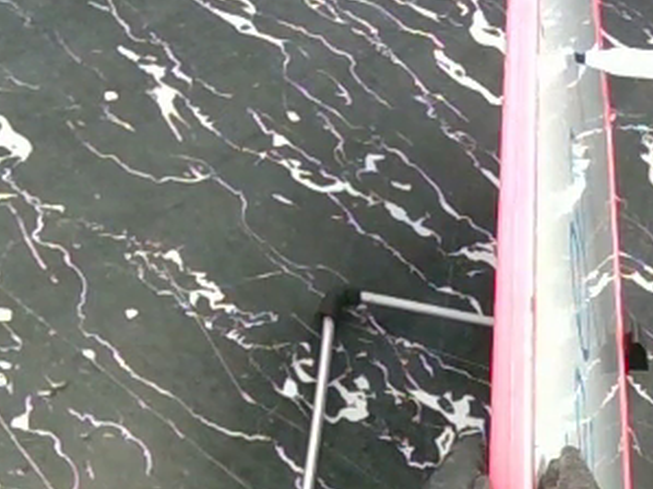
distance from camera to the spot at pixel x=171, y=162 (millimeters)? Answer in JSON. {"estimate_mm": 483}
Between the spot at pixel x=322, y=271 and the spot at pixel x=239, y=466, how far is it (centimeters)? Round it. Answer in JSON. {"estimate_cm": 11}
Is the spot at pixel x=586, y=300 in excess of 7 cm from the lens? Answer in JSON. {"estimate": true}
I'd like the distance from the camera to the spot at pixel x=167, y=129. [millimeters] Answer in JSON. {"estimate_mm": 495}
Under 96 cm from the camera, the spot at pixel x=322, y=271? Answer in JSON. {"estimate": true}
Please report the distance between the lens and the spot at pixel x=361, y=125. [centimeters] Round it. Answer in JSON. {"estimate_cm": 54}
